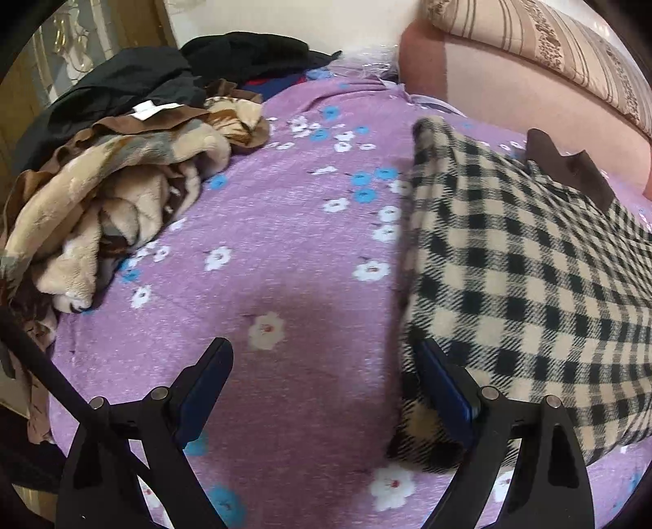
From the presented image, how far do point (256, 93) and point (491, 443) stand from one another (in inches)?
20.19

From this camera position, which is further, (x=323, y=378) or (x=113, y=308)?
(x=113, y=308)

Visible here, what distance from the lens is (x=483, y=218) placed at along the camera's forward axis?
0.127 metres

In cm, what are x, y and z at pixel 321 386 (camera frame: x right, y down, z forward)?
(-0.2, 6.0, 12.2)

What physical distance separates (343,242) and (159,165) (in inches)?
7.70

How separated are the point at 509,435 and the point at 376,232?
158 mm

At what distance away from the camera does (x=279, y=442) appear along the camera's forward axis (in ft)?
0.341

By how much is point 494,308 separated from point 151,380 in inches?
8.19

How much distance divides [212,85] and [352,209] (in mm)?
407

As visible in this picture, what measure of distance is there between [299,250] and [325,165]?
0.390 feet

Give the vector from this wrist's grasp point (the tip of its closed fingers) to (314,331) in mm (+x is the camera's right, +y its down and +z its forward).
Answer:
(-5, 0, 12)

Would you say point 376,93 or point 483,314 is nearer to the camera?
point 483,314

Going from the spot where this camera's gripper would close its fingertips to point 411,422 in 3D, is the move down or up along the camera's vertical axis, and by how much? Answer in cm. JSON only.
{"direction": "down", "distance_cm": 3.0}

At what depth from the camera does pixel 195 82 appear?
23.0 cm

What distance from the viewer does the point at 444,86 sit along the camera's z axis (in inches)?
13.66

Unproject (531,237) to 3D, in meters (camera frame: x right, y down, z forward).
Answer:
(0.126, -0.021, 0.113)

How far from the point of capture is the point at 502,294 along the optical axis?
10.1 cm

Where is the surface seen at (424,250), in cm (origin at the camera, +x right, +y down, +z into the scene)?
(5.3, -1.1, 12.5)

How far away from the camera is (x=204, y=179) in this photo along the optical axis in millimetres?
259

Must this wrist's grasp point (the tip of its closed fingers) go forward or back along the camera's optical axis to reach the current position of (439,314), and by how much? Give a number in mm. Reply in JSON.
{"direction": "back", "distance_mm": 21}

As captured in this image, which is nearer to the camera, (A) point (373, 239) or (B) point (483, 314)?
(B) point (483, 314)

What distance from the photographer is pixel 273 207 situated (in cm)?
21.5

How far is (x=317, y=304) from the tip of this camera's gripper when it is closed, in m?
0.027

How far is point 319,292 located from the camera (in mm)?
158

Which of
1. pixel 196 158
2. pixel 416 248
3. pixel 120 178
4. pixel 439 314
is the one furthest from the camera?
pixel 196 158

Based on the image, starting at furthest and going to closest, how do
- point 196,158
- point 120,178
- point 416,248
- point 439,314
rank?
point 196,158 → point 120,178 → point 416,248 → point 439,314

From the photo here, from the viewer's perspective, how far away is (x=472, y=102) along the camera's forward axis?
1.117ft
